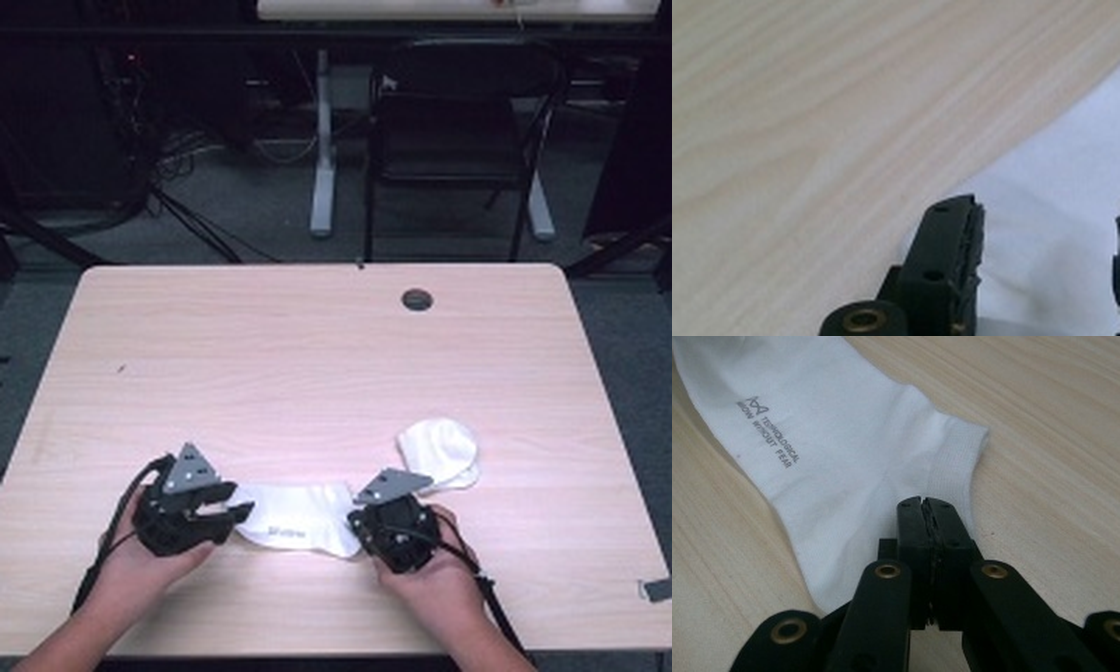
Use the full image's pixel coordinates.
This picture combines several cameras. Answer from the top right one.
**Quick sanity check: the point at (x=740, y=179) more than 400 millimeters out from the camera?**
Nope.

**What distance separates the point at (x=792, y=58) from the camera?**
19.8 centimeters.

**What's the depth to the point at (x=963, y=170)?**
16.2 centimeters.

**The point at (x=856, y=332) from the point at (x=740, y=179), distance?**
11.3 centimeters.

